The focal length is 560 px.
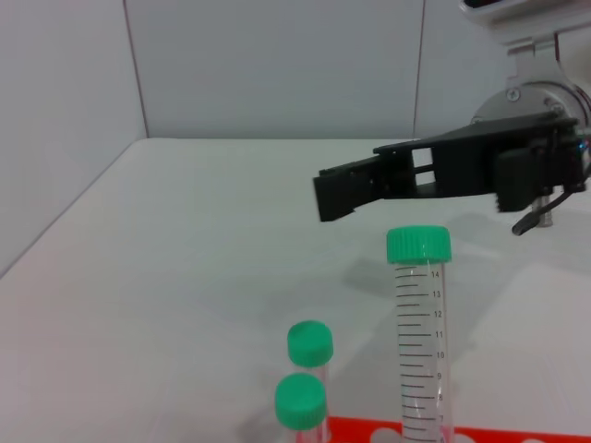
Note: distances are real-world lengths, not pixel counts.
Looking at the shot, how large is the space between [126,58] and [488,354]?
568 mm

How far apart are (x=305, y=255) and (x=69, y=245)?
22.9cm

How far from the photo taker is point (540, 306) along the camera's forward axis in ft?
1.48

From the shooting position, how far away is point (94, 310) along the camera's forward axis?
0.46 meters

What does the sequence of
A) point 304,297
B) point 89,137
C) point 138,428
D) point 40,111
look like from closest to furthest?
point 138,428, point 304,297, point 40,111, point 89,137

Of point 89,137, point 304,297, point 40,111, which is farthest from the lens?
point 89,137

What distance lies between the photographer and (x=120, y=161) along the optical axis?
728 millimetres

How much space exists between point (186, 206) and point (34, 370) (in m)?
0.26

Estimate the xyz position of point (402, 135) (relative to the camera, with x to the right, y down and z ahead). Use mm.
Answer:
(155, -122, 774)

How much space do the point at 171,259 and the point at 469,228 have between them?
0.29 metres

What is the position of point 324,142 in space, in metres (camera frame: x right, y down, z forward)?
(0.048, -0.112, 0.769)

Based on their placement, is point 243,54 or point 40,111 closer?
point 40,111

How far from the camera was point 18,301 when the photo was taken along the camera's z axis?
1.554 ft

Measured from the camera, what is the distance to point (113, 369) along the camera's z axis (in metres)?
0.40

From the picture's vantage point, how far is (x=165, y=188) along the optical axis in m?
0.66

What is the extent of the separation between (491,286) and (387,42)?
14.56 inches

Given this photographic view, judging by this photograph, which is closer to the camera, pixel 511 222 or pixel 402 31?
pixel 511 222

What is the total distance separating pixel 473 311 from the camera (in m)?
0.45

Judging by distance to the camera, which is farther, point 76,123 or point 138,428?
point 76,123

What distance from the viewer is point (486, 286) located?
1.564ft

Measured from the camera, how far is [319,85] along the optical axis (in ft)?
2.44

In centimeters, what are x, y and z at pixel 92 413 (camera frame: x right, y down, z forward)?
(-12.7, 12.3, 36.8)

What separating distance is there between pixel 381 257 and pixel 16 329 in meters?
0.31
